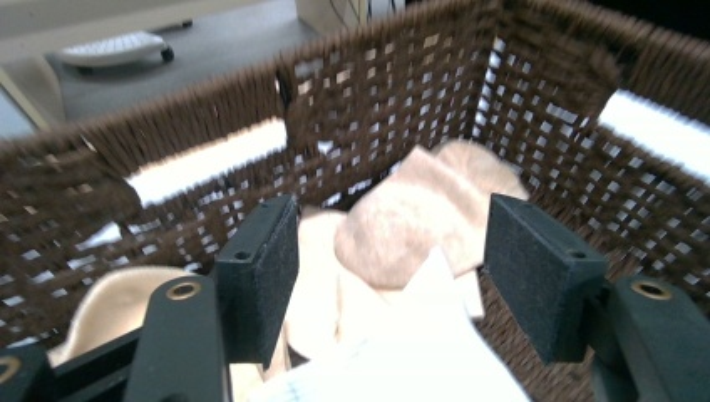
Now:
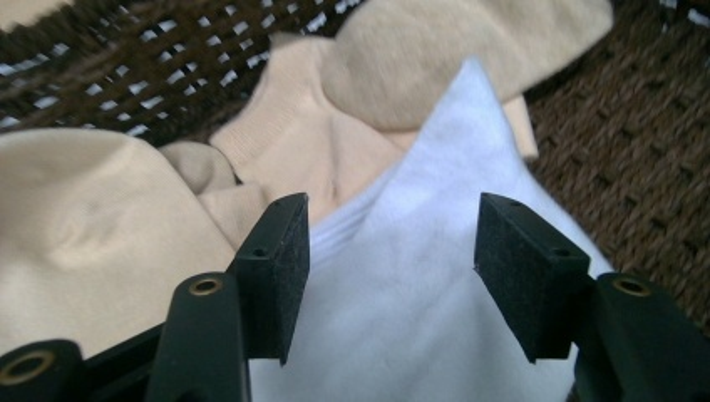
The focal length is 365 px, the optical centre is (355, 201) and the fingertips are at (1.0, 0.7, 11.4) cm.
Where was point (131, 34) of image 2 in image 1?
[215, 209]
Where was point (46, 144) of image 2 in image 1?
[141, 278]
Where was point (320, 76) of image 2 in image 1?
[334, 242]
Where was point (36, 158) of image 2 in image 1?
[131, 286]
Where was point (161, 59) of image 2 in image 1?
[227, 223]
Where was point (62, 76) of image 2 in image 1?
[166, 233]
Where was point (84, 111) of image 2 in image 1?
[169, 256]
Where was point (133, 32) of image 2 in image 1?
[216, 208]
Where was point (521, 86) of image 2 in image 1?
[474, 263]
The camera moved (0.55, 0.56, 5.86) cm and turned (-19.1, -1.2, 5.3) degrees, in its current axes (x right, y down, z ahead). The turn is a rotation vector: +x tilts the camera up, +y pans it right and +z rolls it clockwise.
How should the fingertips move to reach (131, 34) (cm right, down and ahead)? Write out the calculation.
Match in image 1: (215, 209)
Lens distortion: small
With the camera's turn undone = (215, 209) rotated by (19.1, 1.2, -5.3) degrees = (213, 98)
Shift in x = 213 - 131 = 82 px
Pixels from centre = 213 - 355 = -142 px
Depth = (focal length × move right - pixels from centre × move ahead) / shift = (365 × 0.55 - (-142) × 5.86) / 82 = (200.75 - (-832.12)) / 82 = 1032.87 / 82 = 12.6 cm
Right of the camera = (x - centre x) × depth / focal length = (131 - 355) × 12.6 / 365 = -7.7 cm
Down from the camera = (y - centre y) × depth / focal length = (34 - 201) × 12.6 / 365 = -5.8 cm
Offset = (right, down, depth) - fingertips = (-7.7, -5.8, 12.6) - (1.0, 0.7, 11.4) = (-8.7, -6.5, 1.2) cm
Is that point where the fingertips would close? no
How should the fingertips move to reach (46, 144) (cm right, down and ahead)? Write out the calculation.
Match in image 1: (141, 278)
Lens distortion: small
With the camera's turn undone = (141, 278) rotated by (19.1, 1.2, -5.3) degrees = (158, 173)
Shift in x = 158 - 46 = 112 px
Pixels from centre = 158 - 355 = -197 px
Depth = (focal length × move right - pixels from centre × move ahead) / shift = (365 × 0.55 - (-197) × 5.86) / 112 = (200.75 - (-1154.42)) / 112 = 1355.17 / 112 = 12.1 cm
Right of the camera ≈ -10.4 cm
Down from the camera ≈ -1.9 cm
Offset = (right, down, depth) - fingertips = (-10.4, -1.9, 12.1) - (1.0, 0.7, 11.4) = (-11.4, -2.6, 0.7) cm
Is that point where the fingertips would close? no
